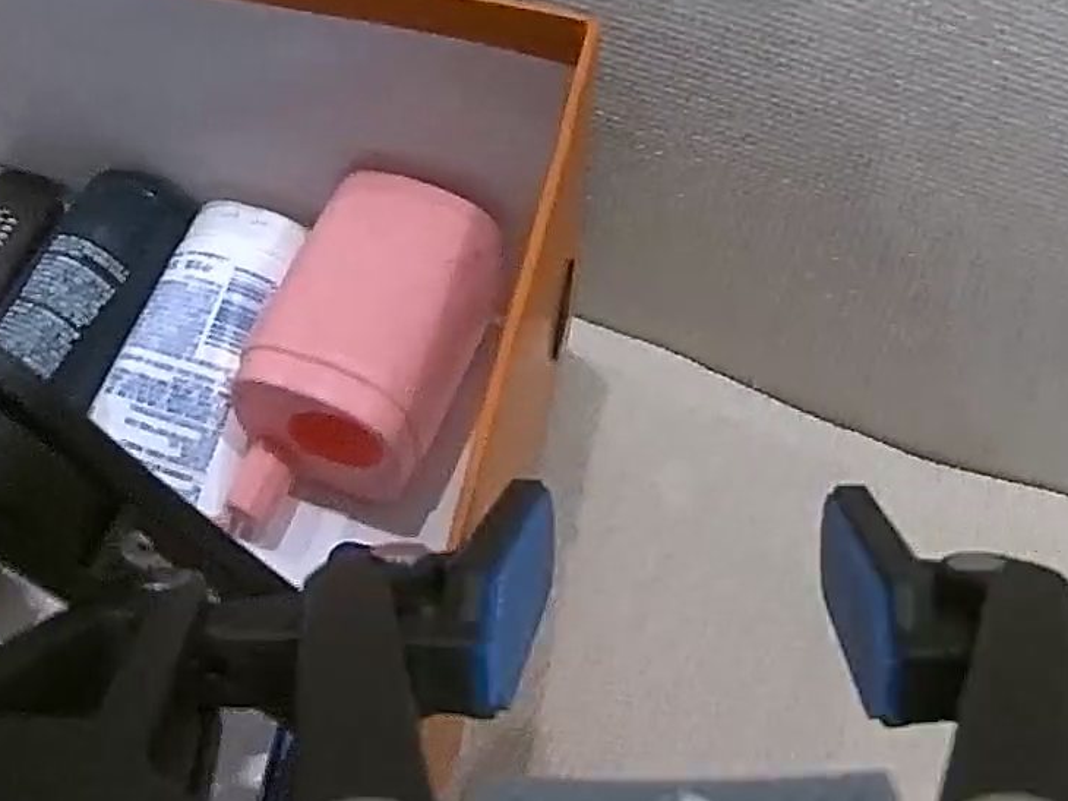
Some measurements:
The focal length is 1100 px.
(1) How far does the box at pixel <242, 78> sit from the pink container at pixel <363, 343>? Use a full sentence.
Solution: Taking depth into account, the pink container at pixel <363, 343> and the box at pixel <242, 78> are 7.9 centimeters apart.
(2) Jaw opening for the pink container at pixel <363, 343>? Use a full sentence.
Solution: The real-world width of the pink container at pixel <363, 343> is close to 5.0 centimeters.
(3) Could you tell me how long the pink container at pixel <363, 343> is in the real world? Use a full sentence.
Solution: End to end, the pink container at pixel <363, 343> spans about 8.3 centimeters.
